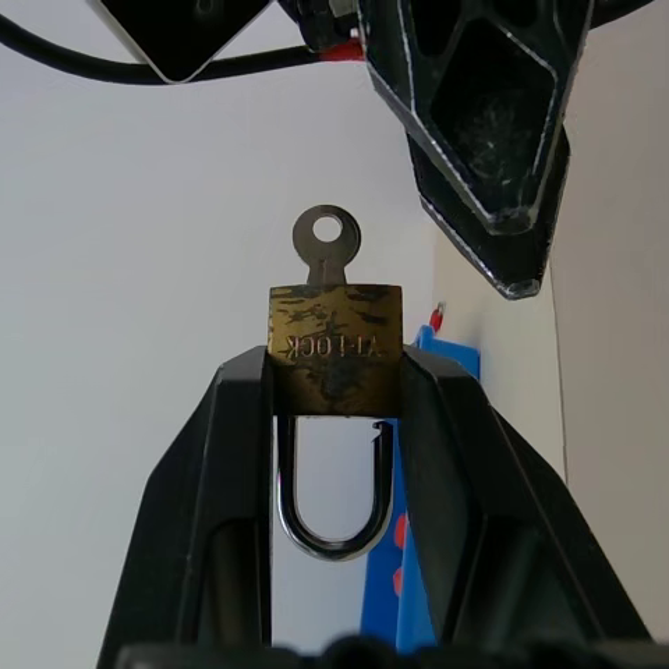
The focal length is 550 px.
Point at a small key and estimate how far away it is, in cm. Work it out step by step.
Pixel: (328, 244)
Opposite edges: (294, 245), (360, 245)
Apparent size = 360 − 294 = 66 px
True size ≈ 1.3 cm
Distance = focal length × true size / apparent size = 550 × 1.3 / 66 = 10.8 cm
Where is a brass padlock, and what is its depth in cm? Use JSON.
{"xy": [336, 350], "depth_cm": 9.4}
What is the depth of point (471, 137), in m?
0.075
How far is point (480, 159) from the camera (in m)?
0.077
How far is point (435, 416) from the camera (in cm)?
7.5
